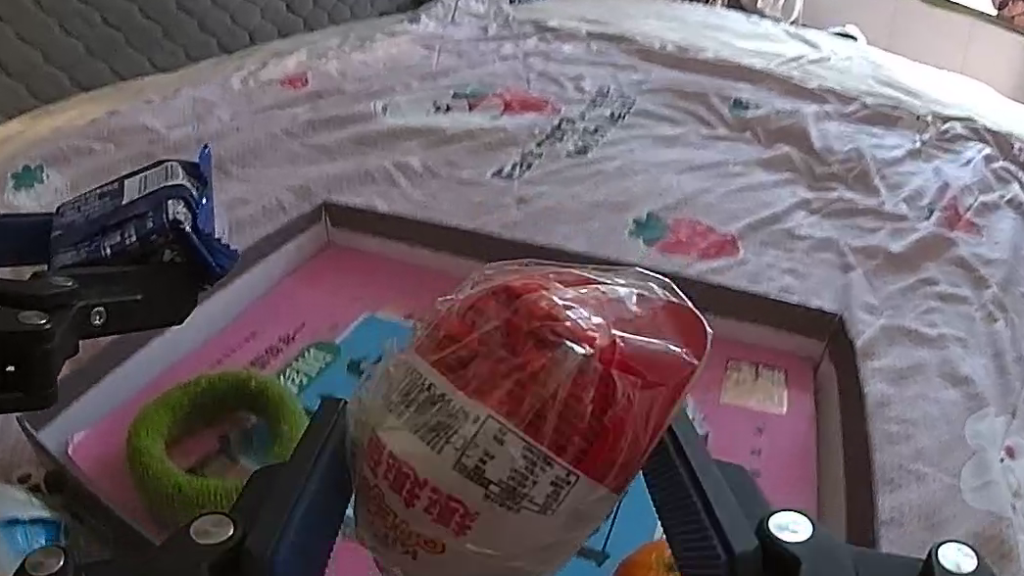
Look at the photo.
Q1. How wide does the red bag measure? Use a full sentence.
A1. To grasp the red bag, the gripper must open about 4.7 cm.

